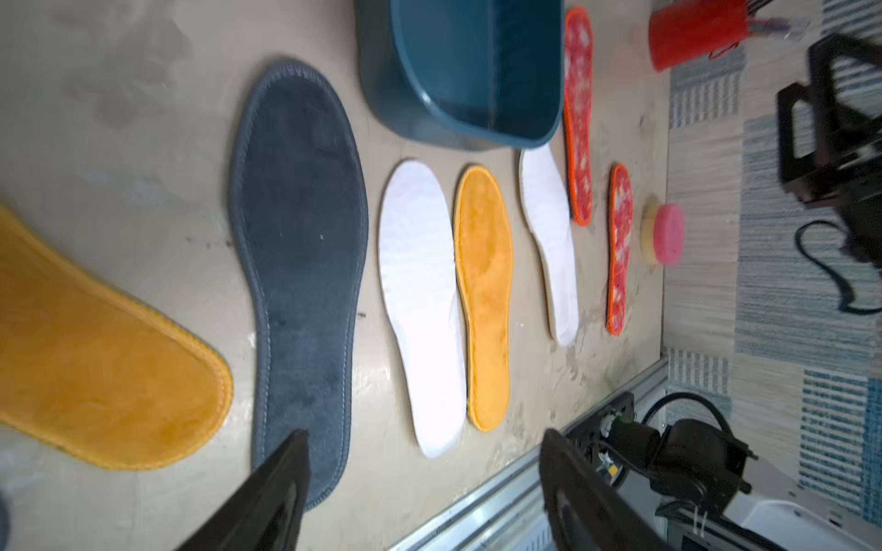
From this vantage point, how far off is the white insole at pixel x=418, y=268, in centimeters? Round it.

25 centimeters.

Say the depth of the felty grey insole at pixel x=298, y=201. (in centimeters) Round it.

19 centimeters.

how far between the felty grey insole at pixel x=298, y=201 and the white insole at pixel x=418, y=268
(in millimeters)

101 millimeters.

